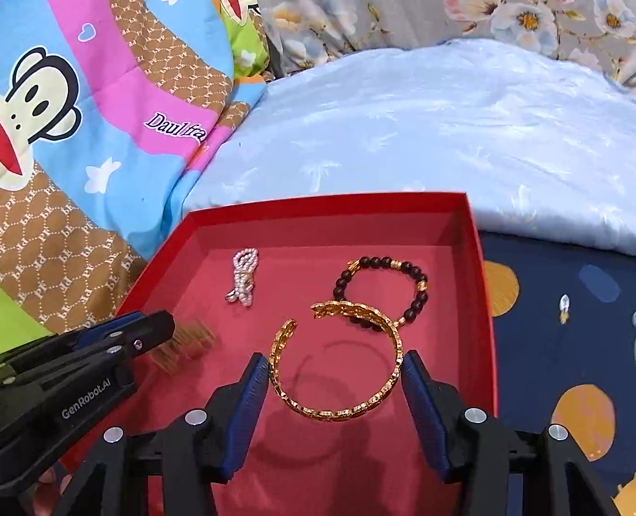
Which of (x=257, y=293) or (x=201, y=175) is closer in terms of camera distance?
(x=257, y=293)

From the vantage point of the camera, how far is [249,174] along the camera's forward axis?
0.30 m

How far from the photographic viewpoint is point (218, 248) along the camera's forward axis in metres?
0.28

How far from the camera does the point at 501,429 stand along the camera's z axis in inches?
2.31

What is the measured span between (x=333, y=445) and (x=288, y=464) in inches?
1.06

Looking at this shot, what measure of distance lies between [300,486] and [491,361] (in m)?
0.11

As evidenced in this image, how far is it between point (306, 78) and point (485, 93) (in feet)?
1.45

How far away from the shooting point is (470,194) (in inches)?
8.05

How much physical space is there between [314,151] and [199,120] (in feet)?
0.74

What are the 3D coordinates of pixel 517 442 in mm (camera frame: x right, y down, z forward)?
(56, 50, 56)

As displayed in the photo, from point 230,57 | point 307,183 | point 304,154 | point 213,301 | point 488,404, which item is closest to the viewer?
point 488,404

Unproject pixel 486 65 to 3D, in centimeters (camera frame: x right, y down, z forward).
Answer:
(42.0, -51.6, 55.7)

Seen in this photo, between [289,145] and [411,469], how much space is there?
1.090ft

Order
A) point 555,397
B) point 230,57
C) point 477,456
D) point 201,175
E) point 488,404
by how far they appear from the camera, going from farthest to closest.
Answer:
point 230,57
point 201,175
point 555,397
point 488,404
point 477,456

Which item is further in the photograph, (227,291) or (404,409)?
(227,291)

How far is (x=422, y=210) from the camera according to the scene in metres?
0.20

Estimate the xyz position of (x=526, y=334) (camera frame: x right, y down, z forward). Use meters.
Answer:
(0.128, 0.044, 0.145)

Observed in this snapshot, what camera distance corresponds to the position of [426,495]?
10.0 cm

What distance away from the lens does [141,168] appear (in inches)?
13.04

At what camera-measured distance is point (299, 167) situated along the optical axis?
28.6 cm

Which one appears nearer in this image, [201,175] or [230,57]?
[201,175]

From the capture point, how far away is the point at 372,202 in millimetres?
207

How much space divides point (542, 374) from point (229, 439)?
0.16 meters
